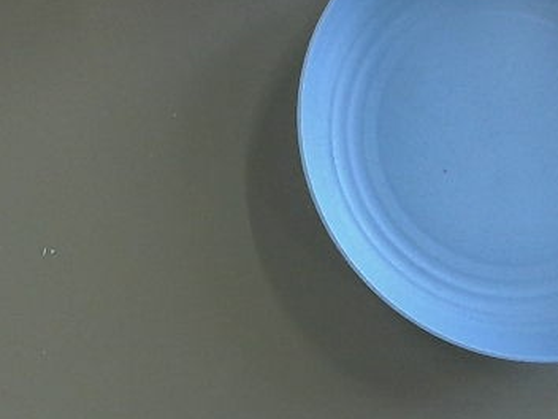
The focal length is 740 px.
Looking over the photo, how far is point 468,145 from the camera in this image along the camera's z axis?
389 millimetres

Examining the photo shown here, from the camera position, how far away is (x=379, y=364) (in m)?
0.369

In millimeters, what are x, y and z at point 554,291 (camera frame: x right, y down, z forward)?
(133, 40, 378)

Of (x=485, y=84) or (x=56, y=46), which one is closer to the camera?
(x=56, y=46)

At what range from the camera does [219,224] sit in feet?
1.202

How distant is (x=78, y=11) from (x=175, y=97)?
6.7 centimetres

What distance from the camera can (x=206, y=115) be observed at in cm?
37.3

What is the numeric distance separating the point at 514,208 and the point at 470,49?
85 millimetres

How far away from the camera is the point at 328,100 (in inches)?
14.80

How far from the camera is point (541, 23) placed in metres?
0.405

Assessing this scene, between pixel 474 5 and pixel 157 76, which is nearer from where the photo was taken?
pixel 157 76

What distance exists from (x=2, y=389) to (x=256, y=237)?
14.3cm

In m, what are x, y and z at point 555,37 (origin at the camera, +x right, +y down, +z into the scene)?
(0.142, -0.089, 0.405)

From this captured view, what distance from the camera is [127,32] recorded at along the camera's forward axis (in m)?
0.372

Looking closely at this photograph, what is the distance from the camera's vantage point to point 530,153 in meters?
0.393

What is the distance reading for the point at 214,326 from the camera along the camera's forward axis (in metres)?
0.359

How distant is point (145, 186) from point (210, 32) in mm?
87

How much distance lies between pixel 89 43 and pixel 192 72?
5.4 cm

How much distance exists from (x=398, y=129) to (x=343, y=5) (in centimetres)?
6.8

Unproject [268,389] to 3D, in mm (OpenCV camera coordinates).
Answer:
(-5, 87, 359)

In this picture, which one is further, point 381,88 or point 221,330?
point 381,88
